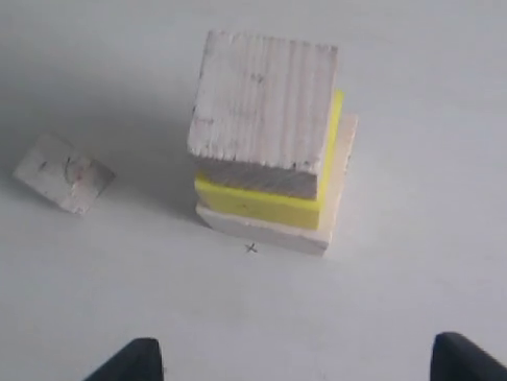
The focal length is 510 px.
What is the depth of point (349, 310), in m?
0.365
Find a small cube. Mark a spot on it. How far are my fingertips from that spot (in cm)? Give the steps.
Where the fingertips would meet: at (297, 374), depth ~ 12.0 cm
Small cube: at (54, 169), depth ~ 34.9 cm
Ahead = object depth - fingertip depth = 34.9 - 12.0 = 22.9 cm
Right of the fingertips ~ -16.0 cm
Down from the fingertips ~ -7.5 cm
Total distance = sqrt(ahead**2 + right**2 + down**2) = sqrt(22.9**2 + (-16.0)**2 + (-7.5)**2) = 28.9 cm
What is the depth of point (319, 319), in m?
0.364
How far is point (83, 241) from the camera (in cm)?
37.4
